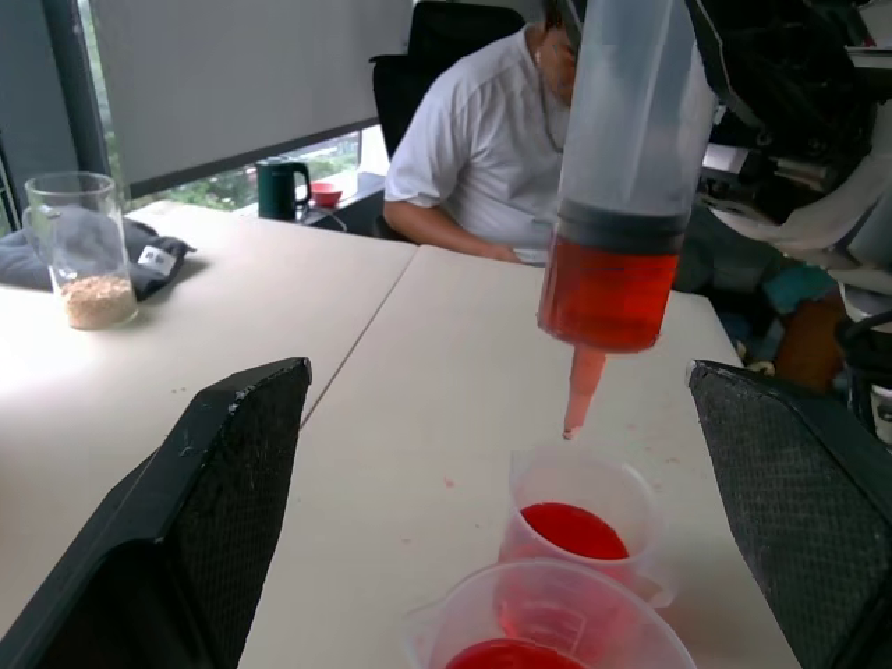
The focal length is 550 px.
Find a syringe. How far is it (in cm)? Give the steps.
Location: (622, 155)
Edges: (559, 209), (683, 228)
Span in the image = √((683 − 559)² + (228 − 209)²) = 125 px
Physical span ≈ 3.4 cm
Distance from the camera = focal length × physical span / span in the image = 550 × 3.4 / 125 = 15.0 cm
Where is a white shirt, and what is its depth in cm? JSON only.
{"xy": [480, 141], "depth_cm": 97.6}
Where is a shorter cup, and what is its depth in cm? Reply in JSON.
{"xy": [580, 519], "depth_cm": 29.2}
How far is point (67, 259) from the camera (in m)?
0.452
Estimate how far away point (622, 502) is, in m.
0.287
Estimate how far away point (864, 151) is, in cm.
15.7
